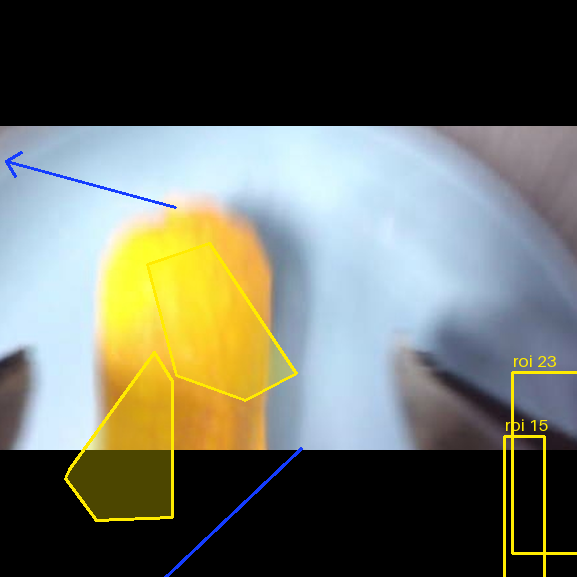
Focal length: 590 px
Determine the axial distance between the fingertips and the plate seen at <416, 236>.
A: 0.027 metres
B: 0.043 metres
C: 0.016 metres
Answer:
A
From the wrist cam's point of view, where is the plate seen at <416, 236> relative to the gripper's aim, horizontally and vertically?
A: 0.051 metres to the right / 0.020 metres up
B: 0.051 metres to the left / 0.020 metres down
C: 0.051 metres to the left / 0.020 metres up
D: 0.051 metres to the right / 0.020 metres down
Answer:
A
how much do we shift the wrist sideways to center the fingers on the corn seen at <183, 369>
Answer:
0.007 metres to the left
